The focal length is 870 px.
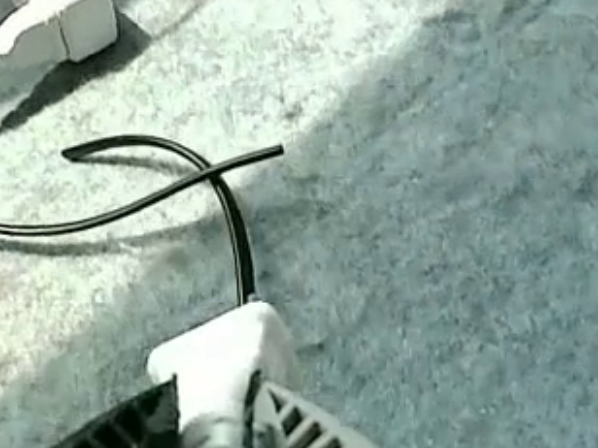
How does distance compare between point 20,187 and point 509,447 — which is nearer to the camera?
point 509,447

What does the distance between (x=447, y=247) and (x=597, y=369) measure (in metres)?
0.053

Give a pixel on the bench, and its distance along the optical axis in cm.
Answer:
[542,293], 25.3 cm

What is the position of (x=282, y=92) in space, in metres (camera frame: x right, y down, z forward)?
(-0.006, -0.044, 0.298)

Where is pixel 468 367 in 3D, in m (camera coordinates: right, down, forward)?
(0.047, 0.040, 0.246)

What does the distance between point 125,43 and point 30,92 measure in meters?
0.039

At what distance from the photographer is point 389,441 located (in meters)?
0.239

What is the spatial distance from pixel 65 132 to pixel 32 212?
0.033m

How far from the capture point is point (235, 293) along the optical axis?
0.264m

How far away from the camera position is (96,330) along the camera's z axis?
263 millimetres

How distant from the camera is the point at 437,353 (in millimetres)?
248

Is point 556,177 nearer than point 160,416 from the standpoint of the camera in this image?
No

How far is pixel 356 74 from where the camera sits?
297 millimetres

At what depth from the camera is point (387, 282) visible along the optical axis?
0.853 feet

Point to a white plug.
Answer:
(228, 346)

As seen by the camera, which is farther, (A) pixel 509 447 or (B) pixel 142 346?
(B) pixel 142 346

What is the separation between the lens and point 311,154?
284mm

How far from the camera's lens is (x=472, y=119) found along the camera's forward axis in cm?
28.3

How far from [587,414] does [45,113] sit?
202 millimetres
